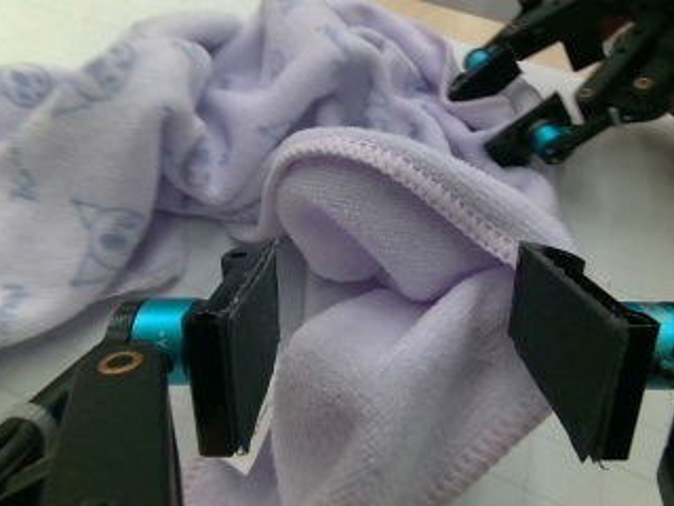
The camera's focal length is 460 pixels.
**Does pixel <319, 327> lie farther from the camera than pixel <597, 154>? Answer yes or no.**
No

**I want the one farther from the camera, pixel <525, 458> or pixel <397, 376>.**
Pixel <525, 458>

**nearer the camera? pixel <445, 279> or pixel <62, 241>**
Pixel <445, 279>

**In this picture, how far from the camera is pixel <262, 445>?**
Roughly 14.3 cm

